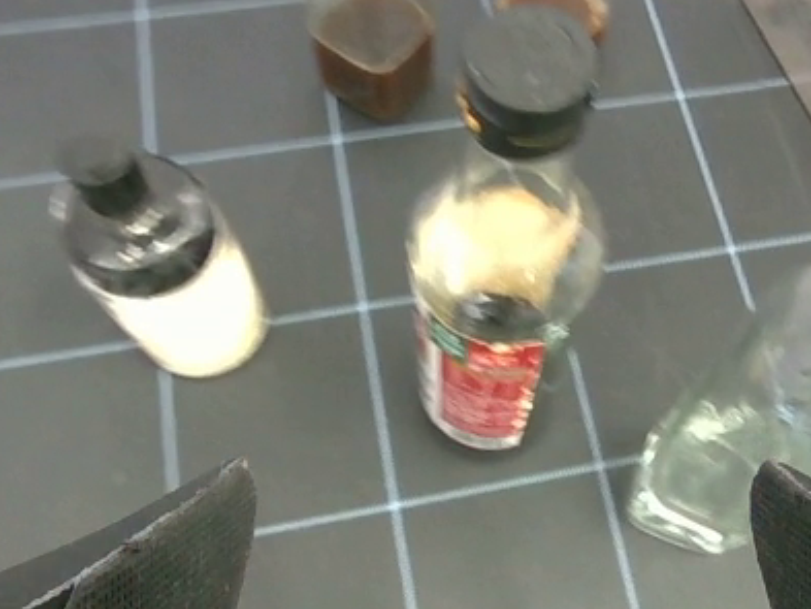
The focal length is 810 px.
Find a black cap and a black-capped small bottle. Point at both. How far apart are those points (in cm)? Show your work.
Black cap: at (529, 58), depth ≈ 18.5 cm
Black-capped small bottle: at (153, 250), depth ≈ 31.2 cm
Difference across the image ≈ 14.5 cm
Depth difference = 31.2 - 18.5 = 12.7 cm
Total distance = √(difference across the image² + depth difference²) = √(14.5² + 12.7²) = 19.3 cm
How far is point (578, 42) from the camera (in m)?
0.187
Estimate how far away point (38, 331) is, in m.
0.413
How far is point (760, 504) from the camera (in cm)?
14.8
